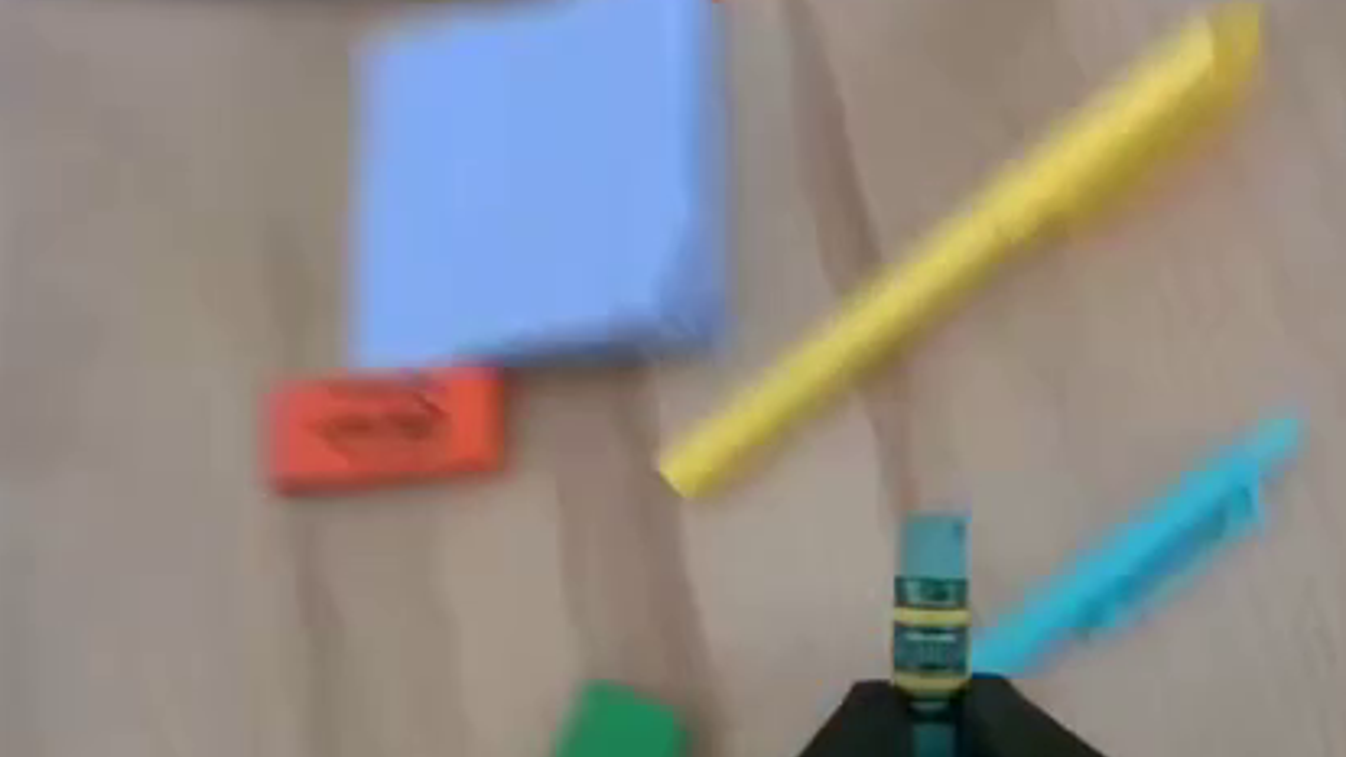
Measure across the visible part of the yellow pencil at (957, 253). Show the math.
Actual span: about 13.5 cm
Edges: (665, 472), (1256, 30)
Span in pixels = sqrt((1256 - 665)^2 + (472 - 30)^2) = 738 px
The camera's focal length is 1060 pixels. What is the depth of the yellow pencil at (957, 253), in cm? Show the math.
Distance = focal length * actual span / span in pixels = 1060 * 13.5 / 738 = 19.4 cm
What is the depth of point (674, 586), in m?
0.188
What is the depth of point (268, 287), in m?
0.213
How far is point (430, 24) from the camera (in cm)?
21.8
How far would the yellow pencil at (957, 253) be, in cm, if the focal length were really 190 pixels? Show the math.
Distance = focal length * actual span / span in pixels = 190 * 13.5 / 738 = 3.5 cm
